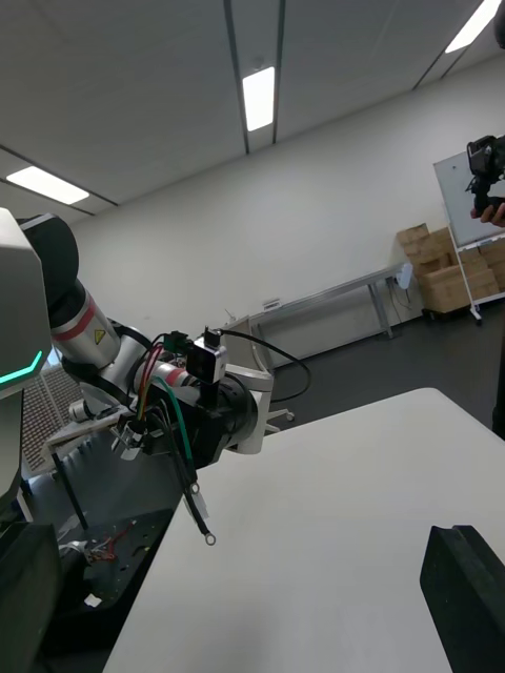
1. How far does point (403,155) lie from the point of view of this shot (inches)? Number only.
187.9
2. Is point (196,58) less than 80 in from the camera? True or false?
False.
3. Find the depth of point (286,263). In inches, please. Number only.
197.3
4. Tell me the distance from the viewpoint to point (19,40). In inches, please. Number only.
83.8
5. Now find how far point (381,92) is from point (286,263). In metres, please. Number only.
2.132
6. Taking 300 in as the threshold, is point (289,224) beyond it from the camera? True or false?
False.
